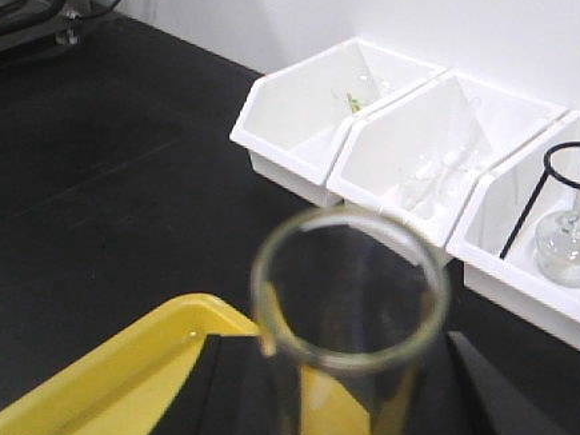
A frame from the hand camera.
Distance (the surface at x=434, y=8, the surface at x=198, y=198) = 365 mm
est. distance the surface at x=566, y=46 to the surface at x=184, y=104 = 543 mm
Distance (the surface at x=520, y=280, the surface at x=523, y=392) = 96 mm
